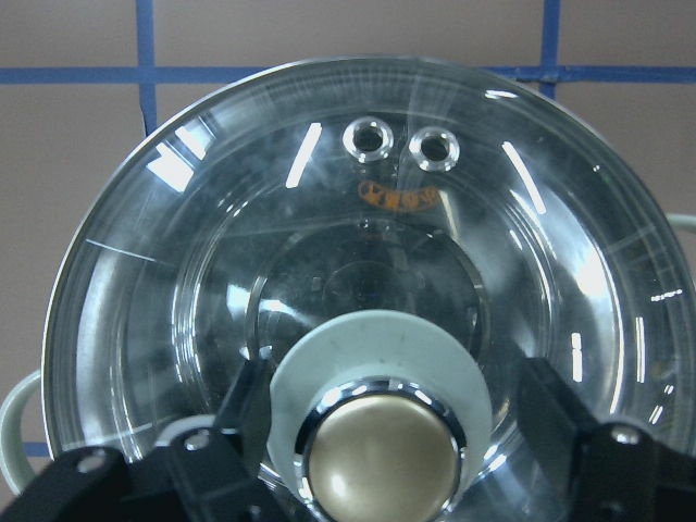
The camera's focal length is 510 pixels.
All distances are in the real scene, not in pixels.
A straight line from the point at <85, 434> to the point at <334, 484> would be 10.7 centimetres long.
Between the point at <85, 434> and the point at <334, 484>, the one lying at greater depth is the point at <85, 434>.
Comparing the point at <372, 99> with the point at <70, 367>, the object at greater depth is the point at <70, 367>.
The point at <443, 64> lies at roughly 16.7 centimetres from the camera.
Measured from the camera, the point at <111, 357> is 18.1 centimetres away.
Measured point to point, the point at <328, 77> and the point at <111, 357> are 12.3 centimetres apart.
